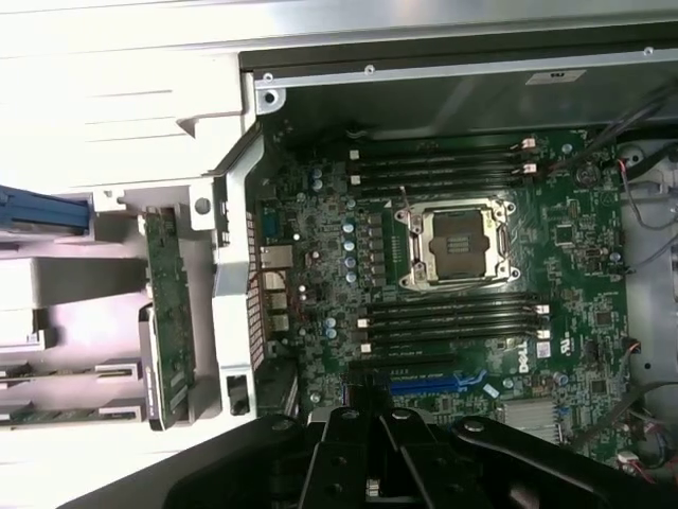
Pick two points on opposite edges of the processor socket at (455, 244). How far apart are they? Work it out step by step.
Real size ≈ 8.3 cm
Endpoints: (409, 248), (507, 241)
Apparent size = √((507 − 409)² + (248 − 241)²) = 98 px
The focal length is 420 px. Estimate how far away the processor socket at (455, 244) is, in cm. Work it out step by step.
Depth = focal length × real size / apparent size = 420 × 8.3 / 98 = 35.6 cm
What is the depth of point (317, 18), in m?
0.198
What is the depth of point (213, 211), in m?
0.219
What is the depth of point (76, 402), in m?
0.366
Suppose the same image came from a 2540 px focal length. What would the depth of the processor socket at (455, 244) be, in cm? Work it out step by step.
Depth = focal length × real size / apparent size = 2540 × 8.3 / 98 = 215.1 cm
